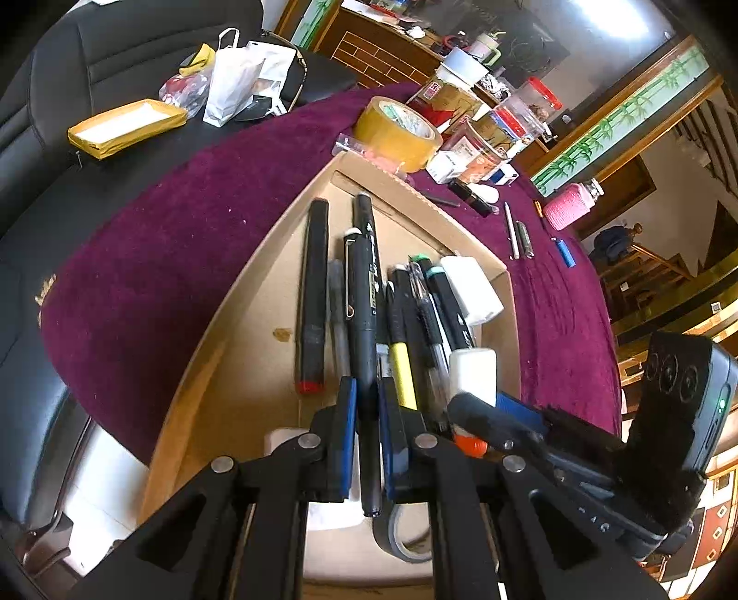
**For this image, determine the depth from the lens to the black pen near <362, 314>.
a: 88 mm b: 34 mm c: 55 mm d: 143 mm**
d

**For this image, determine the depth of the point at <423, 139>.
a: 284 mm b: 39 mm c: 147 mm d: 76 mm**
a

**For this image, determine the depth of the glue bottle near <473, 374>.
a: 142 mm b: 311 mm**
a

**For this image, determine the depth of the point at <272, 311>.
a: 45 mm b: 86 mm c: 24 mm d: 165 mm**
d

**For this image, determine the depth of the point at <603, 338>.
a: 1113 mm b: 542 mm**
b

